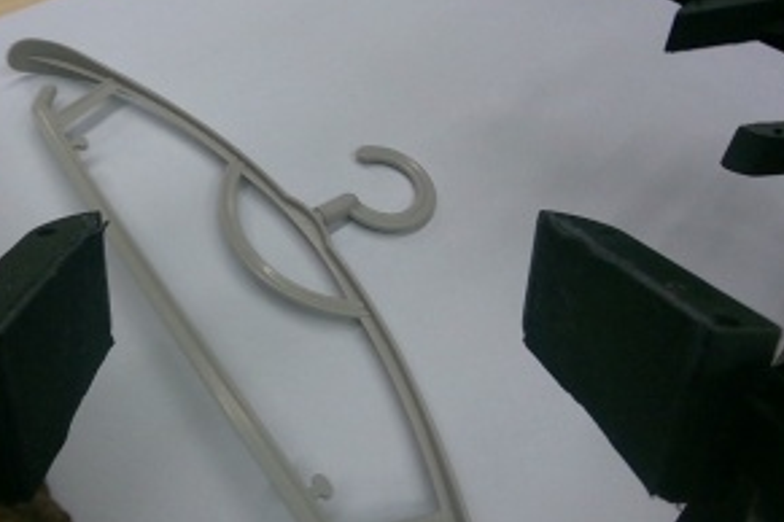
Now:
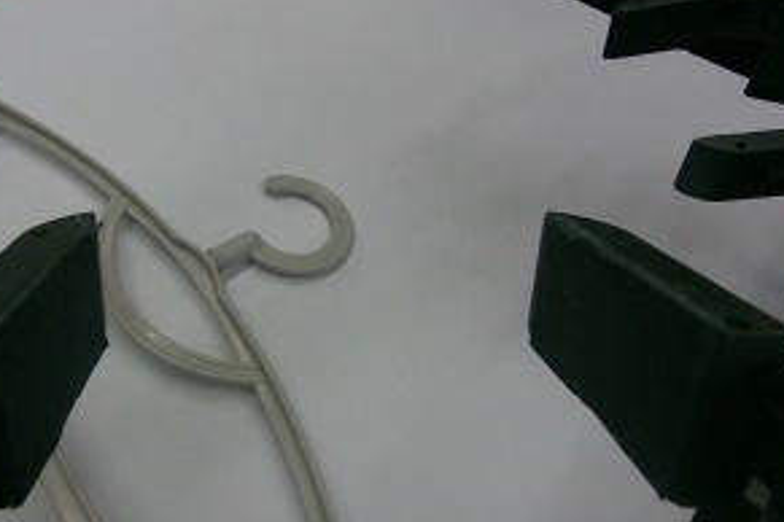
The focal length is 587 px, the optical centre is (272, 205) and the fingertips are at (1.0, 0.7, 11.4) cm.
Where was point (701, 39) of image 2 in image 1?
[756, 35]
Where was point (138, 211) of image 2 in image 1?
[253, 173]
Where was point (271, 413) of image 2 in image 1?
[376, 343]
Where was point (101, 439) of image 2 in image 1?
[239, 356]
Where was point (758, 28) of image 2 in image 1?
out of view
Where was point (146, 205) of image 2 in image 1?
[259, 169]
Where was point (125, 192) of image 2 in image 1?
[240, 157]
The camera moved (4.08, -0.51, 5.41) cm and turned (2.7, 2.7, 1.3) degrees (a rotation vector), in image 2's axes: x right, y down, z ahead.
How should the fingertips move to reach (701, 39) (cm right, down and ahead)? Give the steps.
Match in image 1: (756, 35)
Lens distortion: small
With the camera's turn undone = (756, 35) rotated by (-2.7, -2.7, -1.3) degrees = (702, 60)
Shift in y = 60 - 39 = 21 px
Pixels from centre = 60 - 205 = -145 px
Depth = (focal length * move down - pixels from centre * move ahead) / shift = (587 * (-0.51) - (-145) * 5.41) / 21 = (-299.37 - (-784.45)) / 21 = 485.08 / 21 = 23.1 cm
Right of the camera: about 17.1 cm
Down from the camera: about -6.6 cm
From the fingertips = (right, down, depth) - fingertips = (17.1, -6.6, 23.1) - (1.0, 0.7, 11.4) = (16.1, -7.3, 11.7) cm
Between the fingers? no
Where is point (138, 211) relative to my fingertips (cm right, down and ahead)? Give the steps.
Match in image 1: (253, 173)
Lens distortion: small
With the camera's turn undone = (253, 173) rotated by (-2.7, -2.7, -1.3) degrees = (225, 201)
Shift in x = 225 - 138 = 87 px
Pixels from centre = 225 - 272 = -47 px
Depth = (focal length * move right - pixels from centre * move ahead) / shift = (587 * 4.08 - (-47) * 5.41) / 87 = (2394.96 - (-254.27)) / 87 = 2649.23 / 87 = 30.5 cm
Right of the camera = (x - centre x) * depth / focal length = (138 - 272) * 30.5 / 587 = -7.0 cm
Down from the camera = (y - centre y) * depth / focal length = (211 - 205) * 30.5 / 587 = 0.3 cm
From the fingertips = (right, down, depth) - fingertips = (-7.0, 0.3, 30.5) - (1.0, 0.7, 11.4) = (-8.0, -0.4, 19.1) cm
Between the fingers? no
